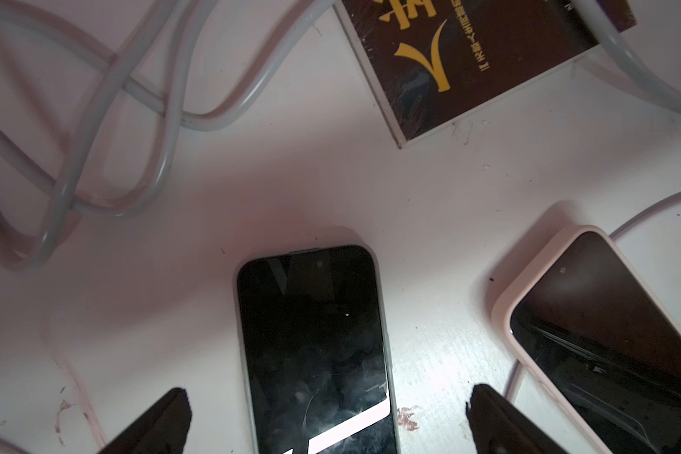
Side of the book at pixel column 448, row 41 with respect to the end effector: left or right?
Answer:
Right.
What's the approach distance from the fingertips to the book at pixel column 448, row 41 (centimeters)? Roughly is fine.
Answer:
11 centimeters.
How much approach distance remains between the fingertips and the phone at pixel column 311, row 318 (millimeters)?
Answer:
50 millimeters.
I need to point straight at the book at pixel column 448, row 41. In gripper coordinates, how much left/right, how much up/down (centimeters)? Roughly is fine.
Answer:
Right 6 centimeters / up 10 centimeters.
